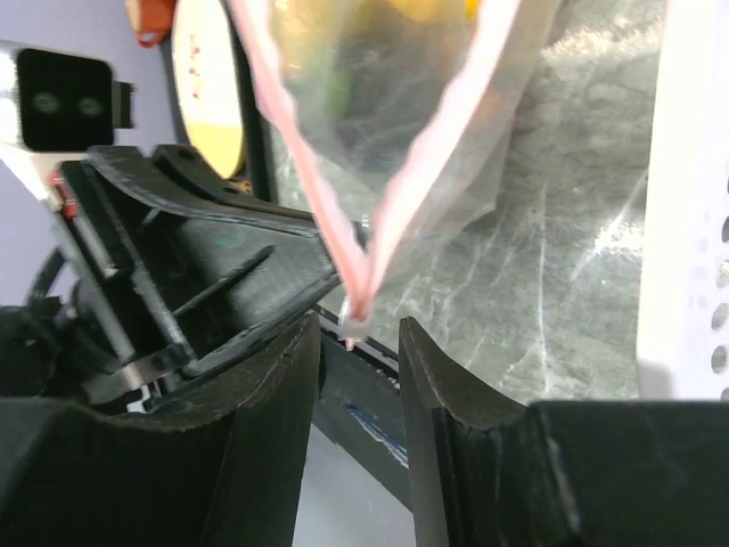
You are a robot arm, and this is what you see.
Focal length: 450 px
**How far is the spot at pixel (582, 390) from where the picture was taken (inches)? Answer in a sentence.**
Along the camera's viewing axis, the spot at pixel (582, 390) is 9.0 inches out.

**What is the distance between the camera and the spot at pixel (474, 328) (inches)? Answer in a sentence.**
The spot at pixel (474, 328) appears at a camera distance of 11.0 inches.

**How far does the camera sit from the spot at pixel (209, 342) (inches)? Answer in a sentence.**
Looking through the camera, the spot at pixel (209, 342) is about 6.9 inches away.

